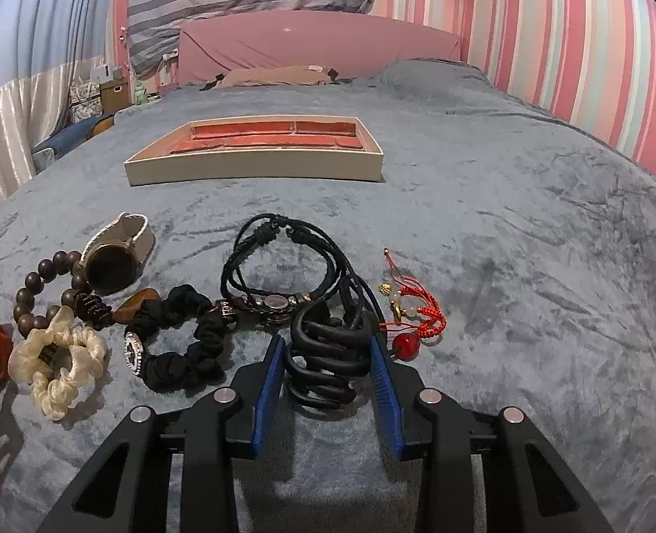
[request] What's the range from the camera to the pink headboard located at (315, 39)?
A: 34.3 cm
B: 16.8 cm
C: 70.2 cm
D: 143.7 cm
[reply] D
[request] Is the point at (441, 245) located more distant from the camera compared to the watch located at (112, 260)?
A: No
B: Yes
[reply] B
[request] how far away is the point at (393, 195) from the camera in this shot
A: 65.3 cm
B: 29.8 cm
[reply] B
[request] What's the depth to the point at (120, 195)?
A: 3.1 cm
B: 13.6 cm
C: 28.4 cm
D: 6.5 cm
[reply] C
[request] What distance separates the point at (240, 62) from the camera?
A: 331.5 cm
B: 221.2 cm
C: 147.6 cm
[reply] C
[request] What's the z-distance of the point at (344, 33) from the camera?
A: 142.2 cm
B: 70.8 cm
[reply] A
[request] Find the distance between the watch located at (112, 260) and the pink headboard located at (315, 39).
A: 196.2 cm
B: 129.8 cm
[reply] A
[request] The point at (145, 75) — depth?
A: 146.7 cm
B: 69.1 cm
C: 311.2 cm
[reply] A
